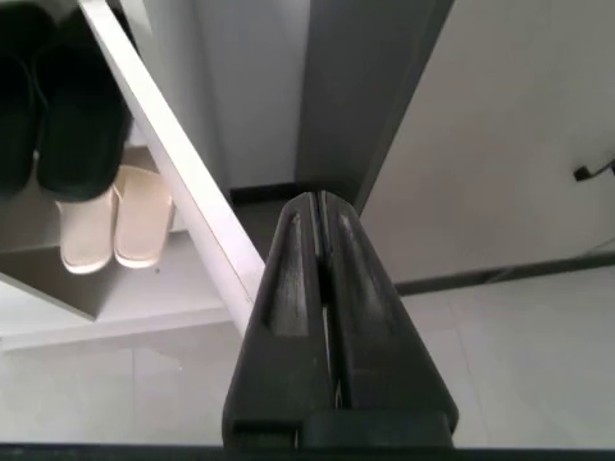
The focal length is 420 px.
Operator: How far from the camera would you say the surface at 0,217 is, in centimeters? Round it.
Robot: Around 61 centimeters
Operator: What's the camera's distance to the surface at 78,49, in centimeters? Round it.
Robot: Around 41 centimeters
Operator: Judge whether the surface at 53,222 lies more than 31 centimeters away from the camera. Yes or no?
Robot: Yes
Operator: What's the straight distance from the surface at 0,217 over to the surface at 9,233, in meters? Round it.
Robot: Around 0.03 meters
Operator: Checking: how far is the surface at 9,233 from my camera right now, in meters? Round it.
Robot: Around 0.62 meters
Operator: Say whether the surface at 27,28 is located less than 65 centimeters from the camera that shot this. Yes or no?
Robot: Yes
